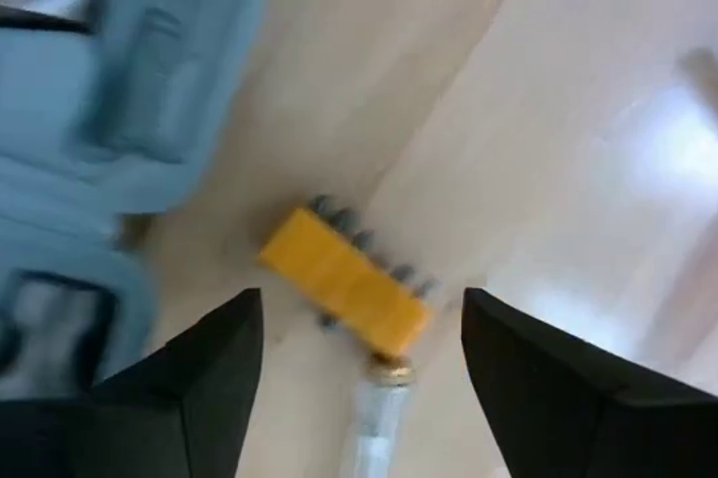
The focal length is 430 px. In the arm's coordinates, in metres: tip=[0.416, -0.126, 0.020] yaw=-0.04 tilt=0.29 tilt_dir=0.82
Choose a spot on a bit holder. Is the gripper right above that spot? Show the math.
Bit holder: at (346, 282)
Going straight down, the gripper lands at: (362, 297)
Offset right in the image ≈ -0.005 m
Offset up in the image ≈ 0.005 m
Image right, in the arm's axes = (cos(yaw), sin(yaw)) = (cos(-0.04), sin(-0.04)) = (0.999, -0.040)
Image up, in the arm's axes = (-sin(yaw), cos(yaw)) = (0.040, 0.999)
Move = offset right × image right + offset up × image up = -0.005 × (0.999, -0.040) + 0.005 × (0.040, 0.999) = (-0.005, 0.005) m
New position = tip + move = (0.416, -0.126) + (-0.005, 0.005) = (0.411, -0.121) m
Length of the move = √((-0.005)² + 0.005²) = 0.007 m
Lined up (within 0.02 m)? 0.007 < 0.02, so yes
